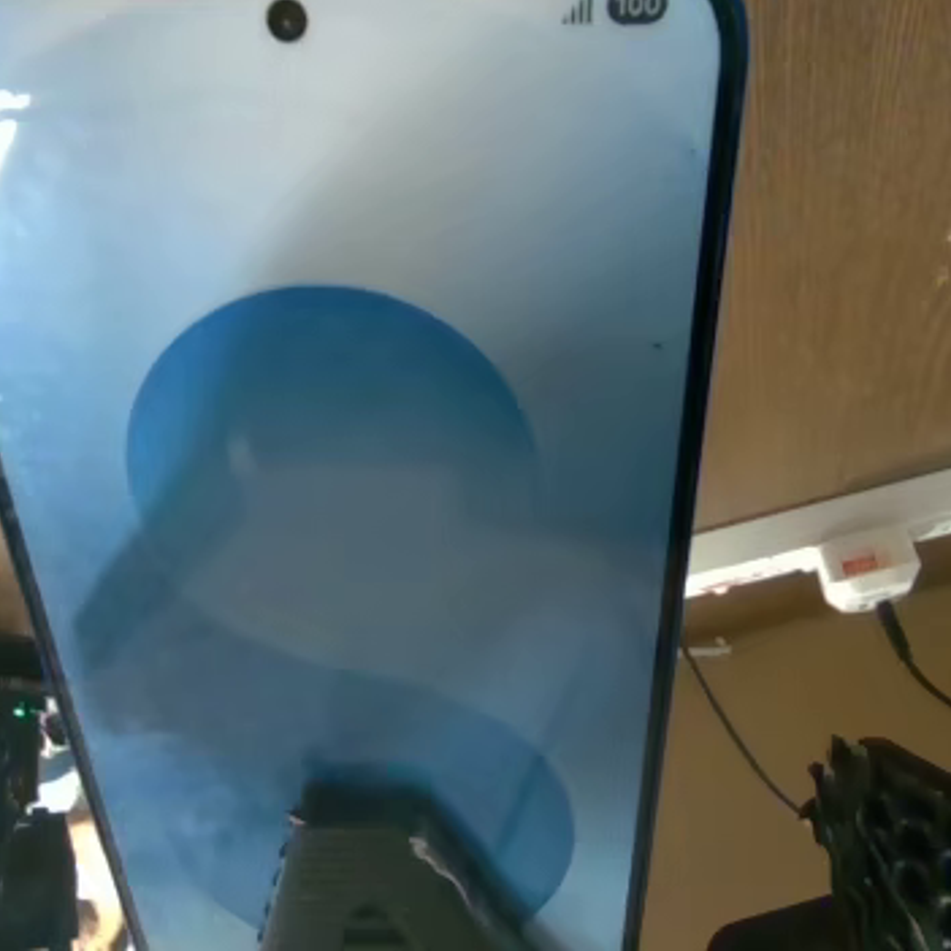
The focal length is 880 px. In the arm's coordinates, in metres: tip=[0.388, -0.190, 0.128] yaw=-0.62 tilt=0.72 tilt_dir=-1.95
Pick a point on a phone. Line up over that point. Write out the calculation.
Phone: pixel (242, 358)
Where the gripper would land: (397, 639)
Offset right in the picture ≈ -0.010 m
Offset up in the picture ≈ 0.026 m
Picture right, in the arm's axes = (cos(yaw), sin(yaw)) = (cos(-0.62), sin(-0.62)) = (0.814, -0.581)
Picture up, in the arm's axes = (-sin(yaw), cos(yaw)) = (0.581, 0.814)
Move = offset right * picture right + offset up * picture up = -0.010 * (0.814, -0.581) + 0.026 * (0.581, 0.814) = (0.007, 0.027) m
Target = tip + move = (0.388, -0.190) + (0.007, 0.027) = (0.395, -0.163) m
Distance to move = sqrt(0.007^2 + 0.027^2) = 0.028 m
Lined up before moving (within 0.02 m)? 0.028 >= 0.02, so no
